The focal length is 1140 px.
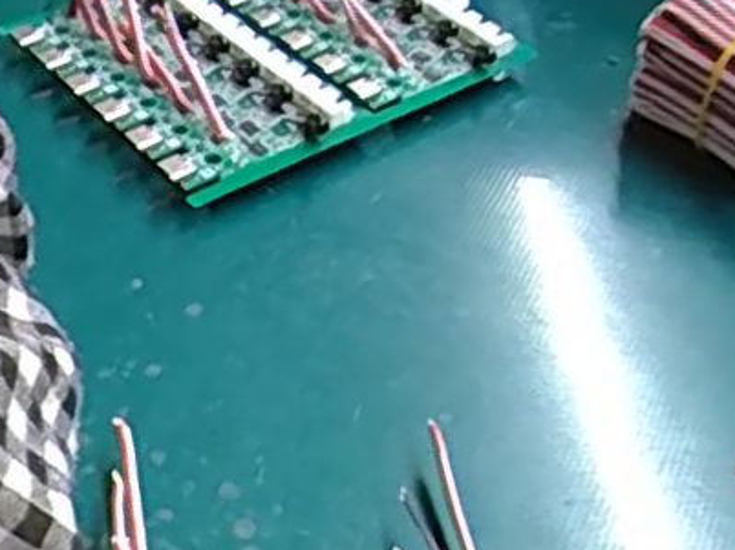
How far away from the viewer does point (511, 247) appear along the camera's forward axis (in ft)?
0.946

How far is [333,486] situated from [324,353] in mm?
39

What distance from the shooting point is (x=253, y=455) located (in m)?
0.241

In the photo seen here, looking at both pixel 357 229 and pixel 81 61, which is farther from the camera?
pixel 81 61

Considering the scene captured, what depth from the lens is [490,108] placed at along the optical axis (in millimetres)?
340

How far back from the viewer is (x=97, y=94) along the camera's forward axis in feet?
1.059

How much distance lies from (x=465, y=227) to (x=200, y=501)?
10.5 cm

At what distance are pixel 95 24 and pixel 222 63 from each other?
0.144 feet

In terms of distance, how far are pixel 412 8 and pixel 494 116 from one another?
46mm

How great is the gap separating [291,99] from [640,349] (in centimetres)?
11.8

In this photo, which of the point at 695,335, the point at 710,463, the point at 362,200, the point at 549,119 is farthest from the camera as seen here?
the point at 549,119

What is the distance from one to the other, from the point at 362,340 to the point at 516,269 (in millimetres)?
45

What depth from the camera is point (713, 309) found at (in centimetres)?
27.9

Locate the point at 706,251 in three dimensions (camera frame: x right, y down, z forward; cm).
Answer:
(8.7, -0.6, 29.2)

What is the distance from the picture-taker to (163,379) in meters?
0.257

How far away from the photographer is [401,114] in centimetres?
32.8

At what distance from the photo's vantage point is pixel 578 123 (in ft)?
1.100

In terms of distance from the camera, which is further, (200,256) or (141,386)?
(200,256)

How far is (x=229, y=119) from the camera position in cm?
31.5

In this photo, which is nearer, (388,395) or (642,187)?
(388,395)

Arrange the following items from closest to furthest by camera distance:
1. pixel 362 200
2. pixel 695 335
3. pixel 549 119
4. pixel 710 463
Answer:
pixel 710 463, pixel 695 335, pixel 362 200, pixel 549 119

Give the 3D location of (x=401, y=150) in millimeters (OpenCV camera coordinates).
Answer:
(10, -35, 327)

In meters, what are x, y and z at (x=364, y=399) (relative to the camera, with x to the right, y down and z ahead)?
(-0.001, 0.028, 0.255)
